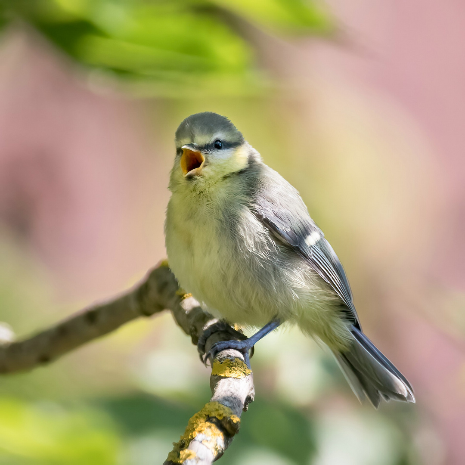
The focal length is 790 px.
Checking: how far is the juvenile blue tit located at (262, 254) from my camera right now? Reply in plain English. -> The juvenile blue tit located at (262, 254) is at a depth of 21.6 cm.
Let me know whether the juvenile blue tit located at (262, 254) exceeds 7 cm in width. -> no
